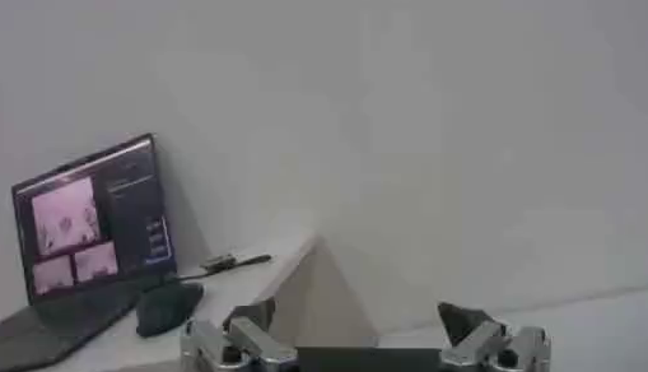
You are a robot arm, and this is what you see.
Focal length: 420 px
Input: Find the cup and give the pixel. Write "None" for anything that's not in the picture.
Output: None
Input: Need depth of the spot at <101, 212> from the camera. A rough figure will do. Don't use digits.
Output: Eight hundred millimetres.
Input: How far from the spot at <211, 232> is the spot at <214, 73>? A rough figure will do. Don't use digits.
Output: Two hundred eighty-four millimetres.
